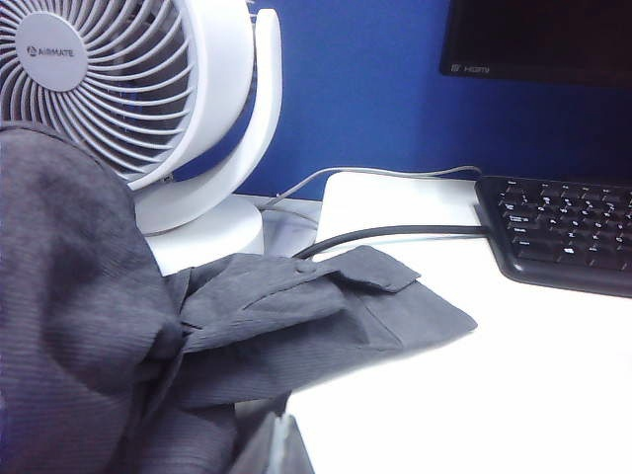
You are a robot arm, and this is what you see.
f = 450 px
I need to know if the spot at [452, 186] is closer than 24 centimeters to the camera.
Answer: no
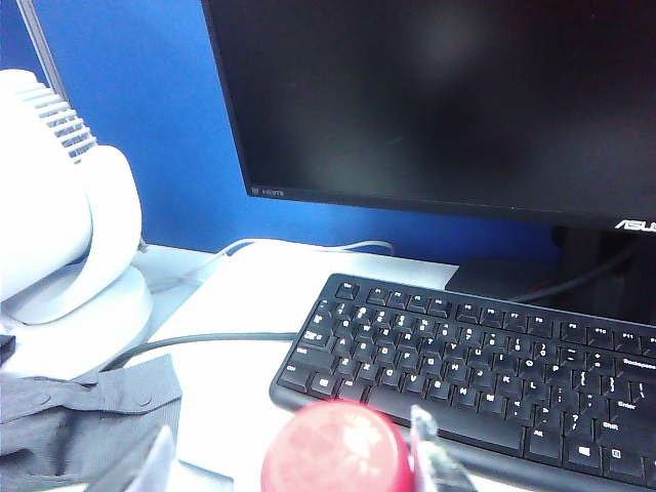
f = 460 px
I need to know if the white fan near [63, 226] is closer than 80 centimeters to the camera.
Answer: yes
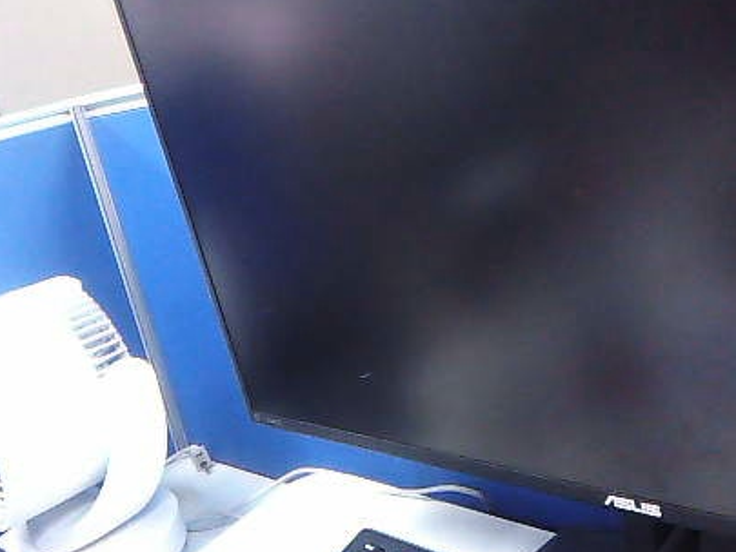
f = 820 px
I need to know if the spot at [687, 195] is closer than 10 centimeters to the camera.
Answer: no
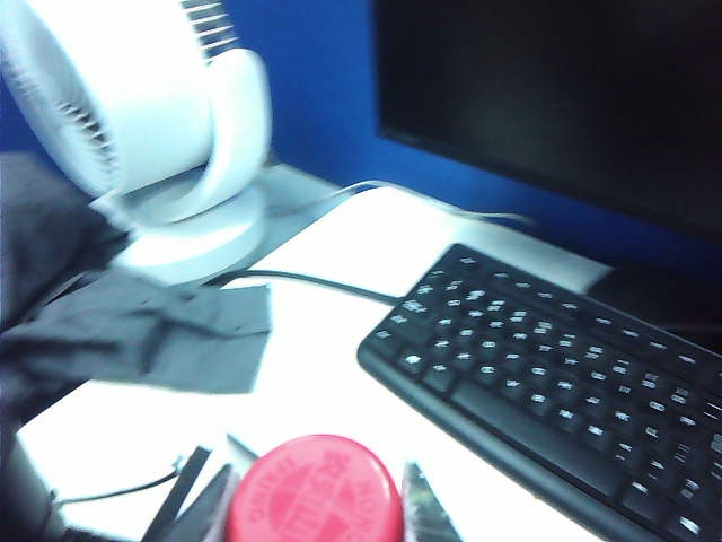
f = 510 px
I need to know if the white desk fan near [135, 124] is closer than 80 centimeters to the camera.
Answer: yes
